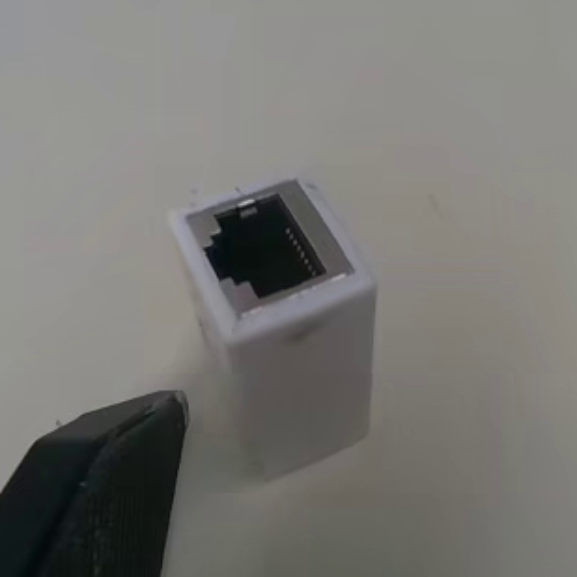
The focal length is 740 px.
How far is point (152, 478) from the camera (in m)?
0.09
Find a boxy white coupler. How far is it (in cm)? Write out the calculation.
Location: (281, 279)
Edge pixels: (250, 188), (337, 450)
Apparent span = √((337 - 250)² + (450 - 188)²) = 276 px
True span ≈ 3.6 cm
Depth = focal length · true span / apparent span = 740 · 3.6 / 276 = 9.7 cm
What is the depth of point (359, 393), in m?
0.09
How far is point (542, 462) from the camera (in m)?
0.10
